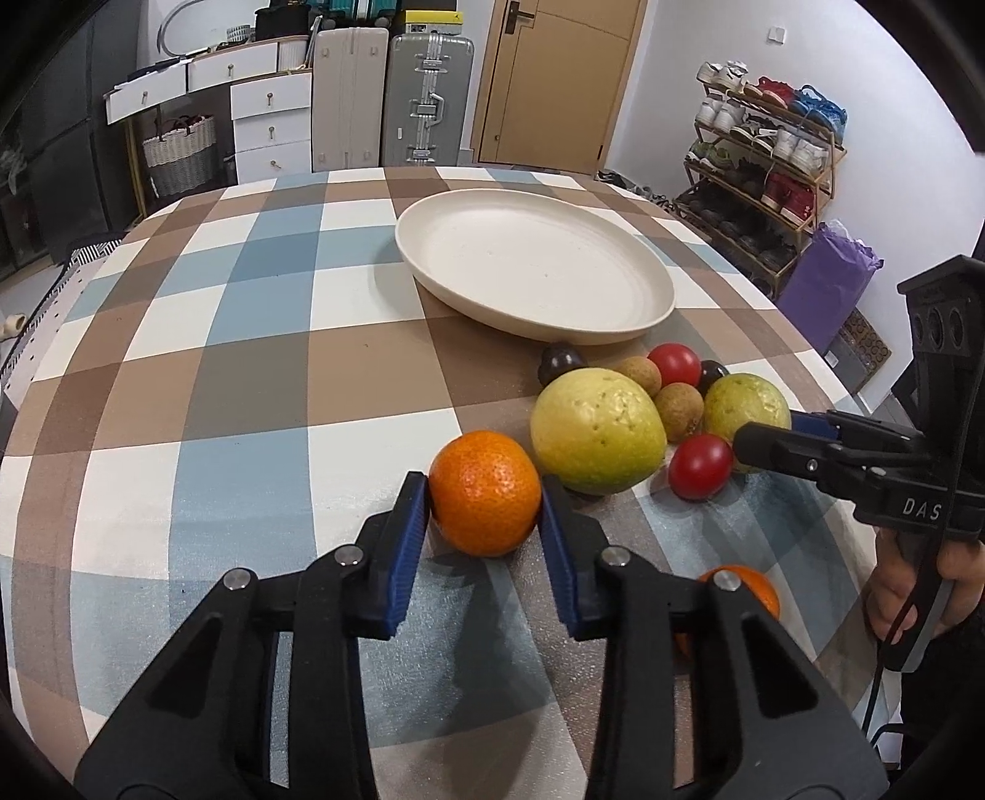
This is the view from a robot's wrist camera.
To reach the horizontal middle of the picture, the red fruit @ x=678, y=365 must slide left.
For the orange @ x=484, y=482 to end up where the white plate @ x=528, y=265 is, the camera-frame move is 3.3 centimetres right, 11.4 centimetres up and 16.0 centimetres forward.
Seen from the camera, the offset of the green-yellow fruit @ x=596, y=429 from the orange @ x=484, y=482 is 3.7 centimetres right, 1.2 centimetres up and 1.8 centimetres forward.
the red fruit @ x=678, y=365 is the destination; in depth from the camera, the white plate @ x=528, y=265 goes closer
